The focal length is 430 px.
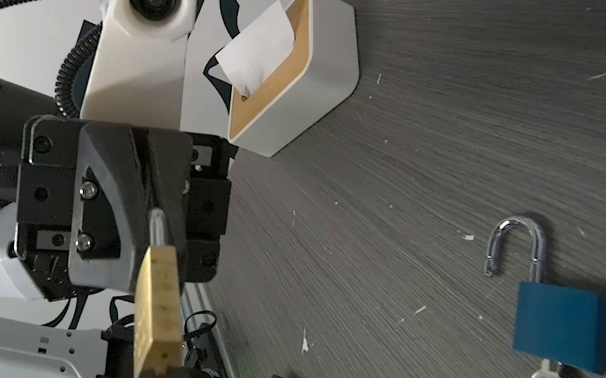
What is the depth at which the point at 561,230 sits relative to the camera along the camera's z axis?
297mm

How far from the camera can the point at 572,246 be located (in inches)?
11.47

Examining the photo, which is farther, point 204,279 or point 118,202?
point 204,279

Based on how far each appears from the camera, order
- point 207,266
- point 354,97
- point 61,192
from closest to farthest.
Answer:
point 61,192 → point 207,266 → point 354,97

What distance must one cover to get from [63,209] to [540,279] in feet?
0.841

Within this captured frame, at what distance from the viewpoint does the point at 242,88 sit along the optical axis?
22.36 inches

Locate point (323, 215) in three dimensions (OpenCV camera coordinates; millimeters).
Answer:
(14, 24, 466)

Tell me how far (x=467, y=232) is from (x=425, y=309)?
5.7 centimetres

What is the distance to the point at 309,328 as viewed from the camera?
437mm

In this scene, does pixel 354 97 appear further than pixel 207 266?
Yes

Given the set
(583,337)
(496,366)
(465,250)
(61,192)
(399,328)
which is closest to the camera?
(61,192)

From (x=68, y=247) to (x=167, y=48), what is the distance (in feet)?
0.327

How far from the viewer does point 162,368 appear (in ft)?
0.296

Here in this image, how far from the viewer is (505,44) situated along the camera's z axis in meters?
0.355

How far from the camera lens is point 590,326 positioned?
0.263m

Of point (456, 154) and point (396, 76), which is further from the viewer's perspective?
point (396, 76)

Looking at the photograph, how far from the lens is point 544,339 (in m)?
0.275

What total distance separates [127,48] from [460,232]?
0.842 feet

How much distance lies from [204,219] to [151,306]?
0.113m

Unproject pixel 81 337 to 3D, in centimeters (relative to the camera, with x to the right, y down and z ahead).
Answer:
(-23.1, 14.9, 42.6)

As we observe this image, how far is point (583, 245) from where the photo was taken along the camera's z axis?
0.287 meters

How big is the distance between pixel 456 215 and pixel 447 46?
135 millimetres

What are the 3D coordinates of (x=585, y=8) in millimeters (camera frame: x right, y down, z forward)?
(160, -105, 320)
